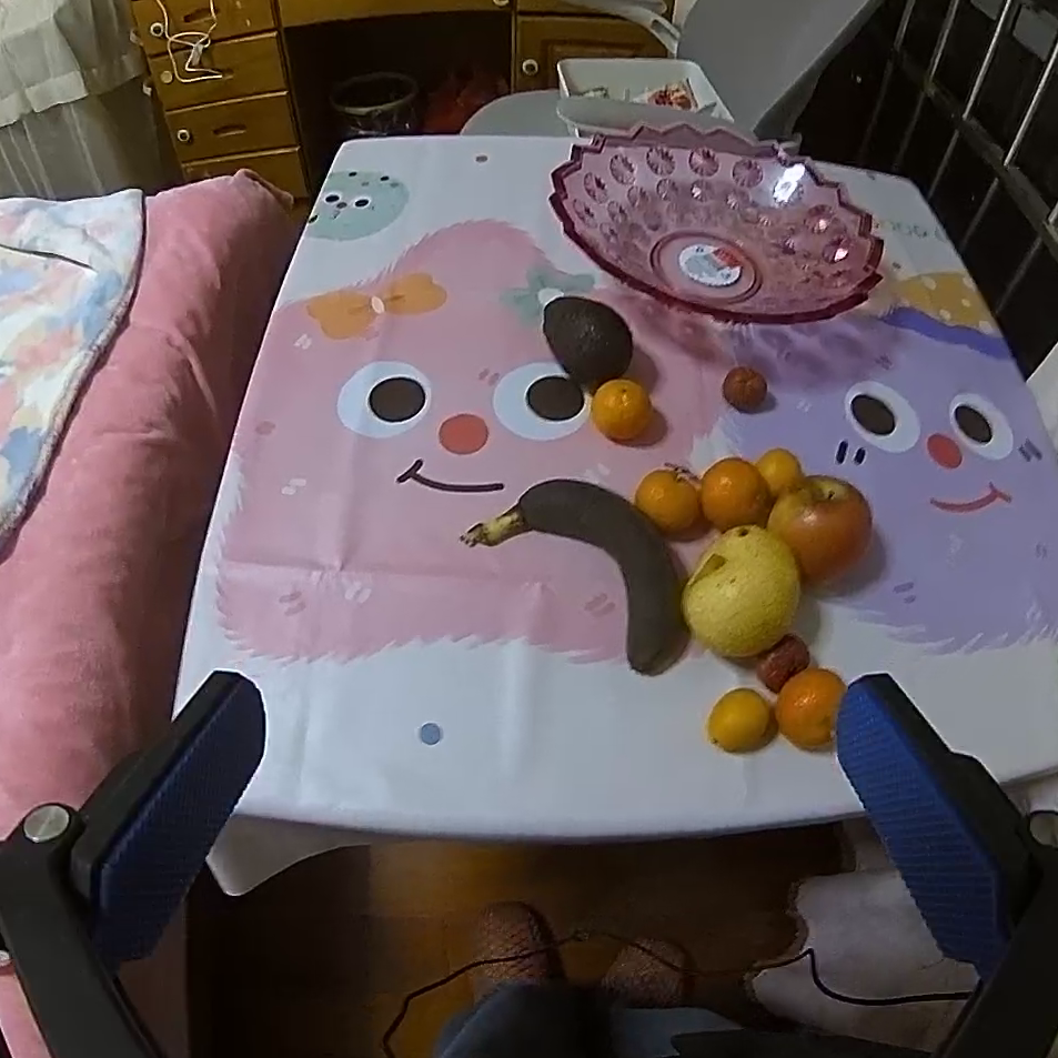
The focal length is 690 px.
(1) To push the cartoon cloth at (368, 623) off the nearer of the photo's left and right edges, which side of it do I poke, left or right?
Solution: right
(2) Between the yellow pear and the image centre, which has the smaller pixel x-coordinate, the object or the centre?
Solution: the centre
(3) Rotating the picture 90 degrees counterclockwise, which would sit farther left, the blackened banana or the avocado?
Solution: the avocado
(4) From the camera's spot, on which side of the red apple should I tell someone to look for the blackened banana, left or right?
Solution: left
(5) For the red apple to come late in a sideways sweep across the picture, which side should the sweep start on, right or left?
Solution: left
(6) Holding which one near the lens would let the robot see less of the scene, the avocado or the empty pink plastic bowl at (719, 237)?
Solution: the empty pink plastic bowl
